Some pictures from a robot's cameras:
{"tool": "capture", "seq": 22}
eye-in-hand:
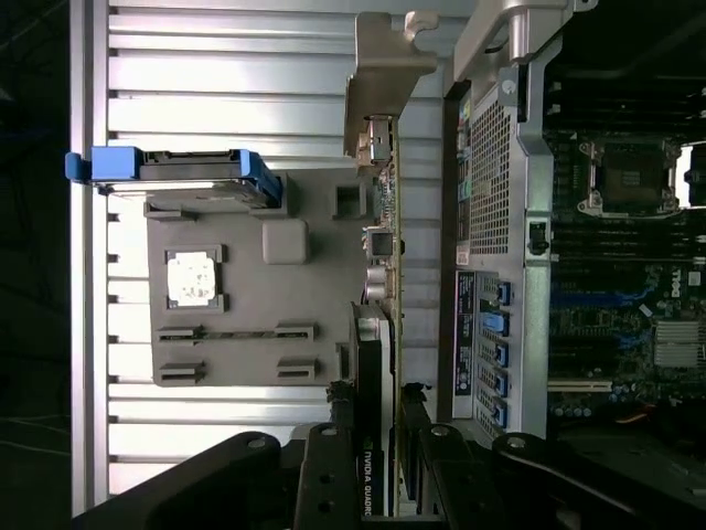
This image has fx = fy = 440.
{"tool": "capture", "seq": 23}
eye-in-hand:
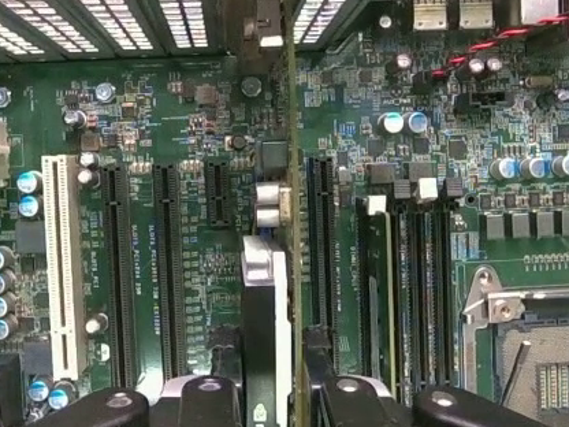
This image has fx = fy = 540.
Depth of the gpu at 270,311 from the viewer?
Close to 5.3 inches.
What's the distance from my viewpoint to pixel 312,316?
Pixel 312,316 sits about 8.8 inches away.
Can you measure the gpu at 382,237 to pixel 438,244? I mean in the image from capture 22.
It's about 11.4 inches.
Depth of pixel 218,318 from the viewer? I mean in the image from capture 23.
It's roughly 8.7 inches from the lens.
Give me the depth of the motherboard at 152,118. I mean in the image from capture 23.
Around 8.3 inches.
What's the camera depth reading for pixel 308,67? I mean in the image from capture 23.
About 8.5 inches from the camera.
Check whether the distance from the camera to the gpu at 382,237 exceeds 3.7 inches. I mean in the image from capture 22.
Yep
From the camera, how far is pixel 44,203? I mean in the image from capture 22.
52.5 inches from the camera.
